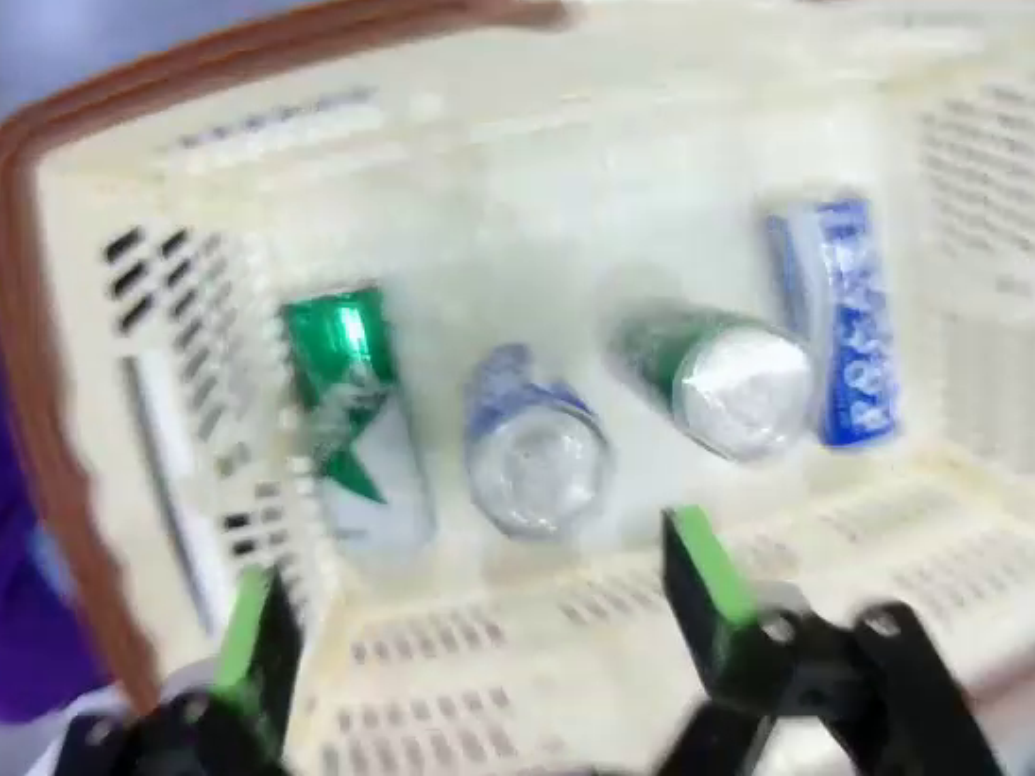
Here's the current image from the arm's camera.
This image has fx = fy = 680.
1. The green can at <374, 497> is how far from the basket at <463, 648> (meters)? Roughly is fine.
Best guess: 0.09 meters.
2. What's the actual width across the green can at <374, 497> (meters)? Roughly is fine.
Roughly 0.05 meters.
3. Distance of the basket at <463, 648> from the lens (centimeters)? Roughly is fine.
Somewhere near 30 centimeters.
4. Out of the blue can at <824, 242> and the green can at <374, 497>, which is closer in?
The blue can is the nearer one.
